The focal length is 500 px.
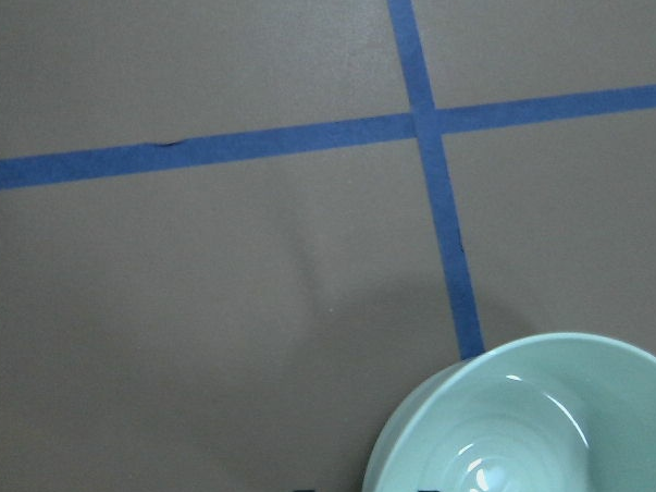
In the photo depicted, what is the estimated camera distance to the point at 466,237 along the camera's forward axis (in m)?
0.19

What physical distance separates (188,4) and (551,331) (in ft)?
0.59

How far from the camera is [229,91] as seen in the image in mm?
181

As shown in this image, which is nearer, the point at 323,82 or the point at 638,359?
the point at 638,359

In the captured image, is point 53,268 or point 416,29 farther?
point 416,29

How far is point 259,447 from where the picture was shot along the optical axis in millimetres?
171

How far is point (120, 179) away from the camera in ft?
0.56

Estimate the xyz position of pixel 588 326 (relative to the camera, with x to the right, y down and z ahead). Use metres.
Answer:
(0.101, 0.031, 0.195)

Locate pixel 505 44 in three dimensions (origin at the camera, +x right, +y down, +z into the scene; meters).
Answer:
(0.071, -0.081, 0.202)

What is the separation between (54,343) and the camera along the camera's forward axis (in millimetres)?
164

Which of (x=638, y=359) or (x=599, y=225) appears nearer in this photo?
(x=638, y=359)

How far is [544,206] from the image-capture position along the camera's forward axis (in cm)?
19.7

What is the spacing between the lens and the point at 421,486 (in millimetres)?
176

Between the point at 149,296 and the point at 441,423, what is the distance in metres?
0.11

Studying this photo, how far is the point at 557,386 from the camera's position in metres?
0.18

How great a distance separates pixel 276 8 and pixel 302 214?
0.08 meters

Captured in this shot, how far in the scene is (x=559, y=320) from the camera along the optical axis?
19.4 centimetres

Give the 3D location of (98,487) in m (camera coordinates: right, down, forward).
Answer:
(-0.073, 0.077, 0.161)

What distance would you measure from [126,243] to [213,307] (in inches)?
1.42

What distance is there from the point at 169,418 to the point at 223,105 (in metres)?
0.11

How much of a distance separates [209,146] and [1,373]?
0.10 m
